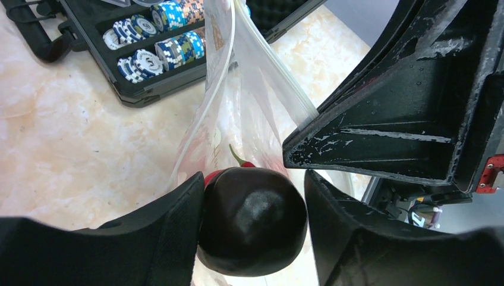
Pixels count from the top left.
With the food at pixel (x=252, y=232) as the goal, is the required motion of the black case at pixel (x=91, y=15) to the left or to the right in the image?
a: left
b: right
b
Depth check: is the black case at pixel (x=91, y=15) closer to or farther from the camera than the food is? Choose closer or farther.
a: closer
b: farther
b
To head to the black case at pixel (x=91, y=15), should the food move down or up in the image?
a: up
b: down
a
